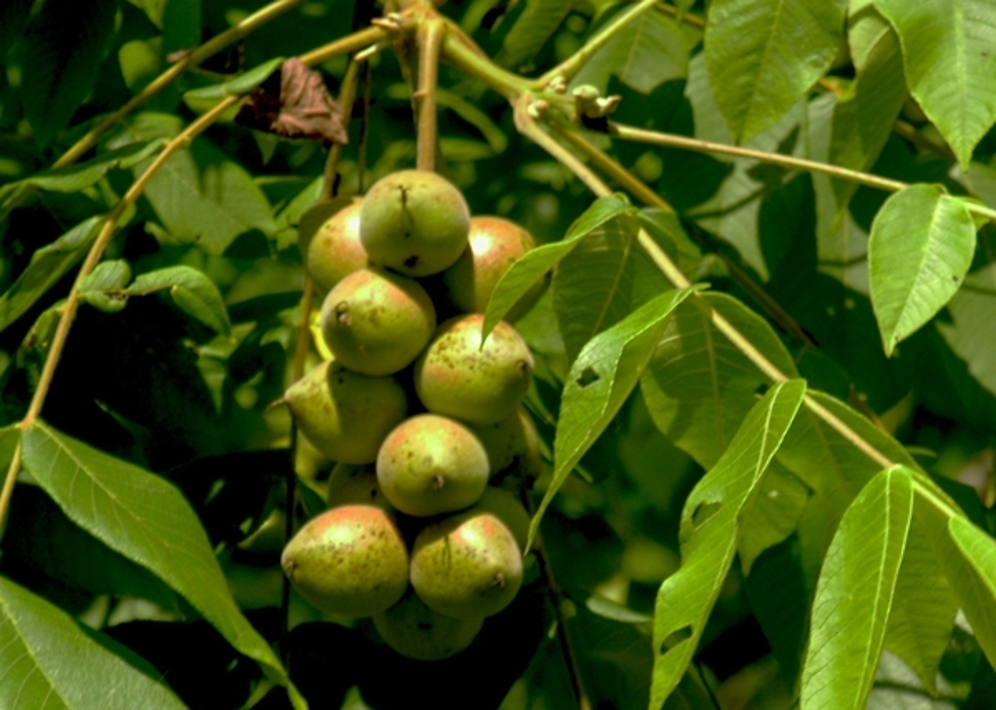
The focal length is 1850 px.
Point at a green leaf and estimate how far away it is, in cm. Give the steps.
Location: (603, 385)
Opposite edges: (530, 544), (683, 289)
Span in the image = √((683 − 530)² + (544 − 289)²) = 297 px
Actual span ≈ 9.8 cm
Distance from the camera = focal length × actual span / span in the image = 1850 × 9.8 / 297 = 61.0 cm
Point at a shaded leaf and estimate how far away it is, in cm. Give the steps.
Location: (714, 533)
Opposite edges: (651, 705), (781, 384)
Span in the image = √((781 − 651)² + (705 − 384)²) = 346 px
Actual span ≈ 11.0 cm
Distance from the camera = focal length × actual span / span in the image = 1850 × 11.0 / 346 = 58.8 cm
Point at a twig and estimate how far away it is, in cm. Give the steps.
Location: (429, 90)
Opposite edges: (425, 170), (432, 17)
Span in the image = √((432 − 425)² + (170 − 17)²) = 153 px
Actual span ≈ 6.2 cm
Distance from the camera = focal length × actual span / span in the image = 1850 × 6.2 / 153 = 75.0 cm
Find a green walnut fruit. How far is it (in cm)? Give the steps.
Location: (349, 561)
Opposite edges: (281, 559), (407, 563)
Span in the image = √((407 − 281)² + (563 − 559)²) = 126 px
Actual span ≈ 4.5 cm
Distance from the camera = focal length × actual span / span in the image = 1850 × 4.5 / 126 = 66.1 cm
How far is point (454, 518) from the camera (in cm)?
66.9
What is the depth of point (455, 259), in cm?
70.3
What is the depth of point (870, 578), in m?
0.573
